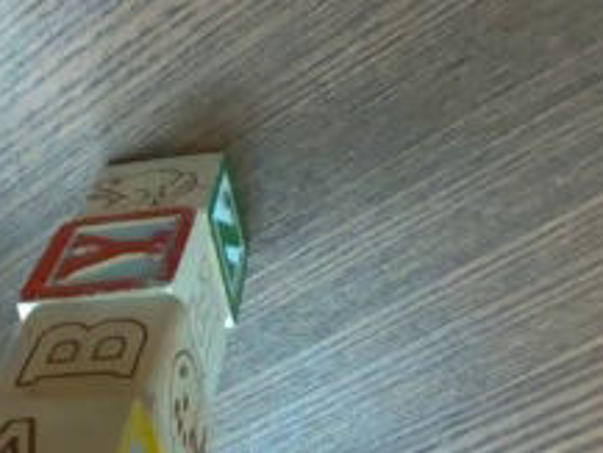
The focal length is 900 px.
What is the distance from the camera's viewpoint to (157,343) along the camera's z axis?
14.5 cm

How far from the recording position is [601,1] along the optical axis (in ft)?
0.616

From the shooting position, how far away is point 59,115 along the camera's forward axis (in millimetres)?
208

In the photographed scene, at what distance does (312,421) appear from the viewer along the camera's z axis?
0.248 m

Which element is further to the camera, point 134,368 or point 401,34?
point 401,34

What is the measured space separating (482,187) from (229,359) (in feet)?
0.264

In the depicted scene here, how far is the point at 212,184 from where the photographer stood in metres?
0.194

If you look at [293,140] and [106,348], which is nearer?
[106,348]

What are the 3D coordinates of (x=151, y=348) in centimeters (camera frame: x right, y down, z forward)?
(-2.4, 1.9, 14.4)

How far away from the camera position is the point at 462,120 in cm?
20.3

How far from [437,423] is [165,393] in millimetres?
122

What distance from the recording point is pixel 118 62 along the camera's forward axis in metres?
0.200

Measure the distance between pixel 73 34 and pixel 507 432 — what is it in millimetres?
151

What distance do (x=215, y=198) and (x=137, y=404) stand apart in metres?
0.069

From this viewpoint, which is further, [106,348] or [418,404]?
[418,404]

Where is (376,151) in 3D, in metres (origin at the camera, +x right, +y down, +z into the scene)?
(0.017, -0.017, 0.207)

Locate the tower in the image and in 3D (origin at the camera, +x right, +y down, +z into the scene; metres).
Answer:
(81, 373), at (-0.034, 0.023, 0.140)

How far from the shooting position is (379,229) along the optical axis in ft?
0.713
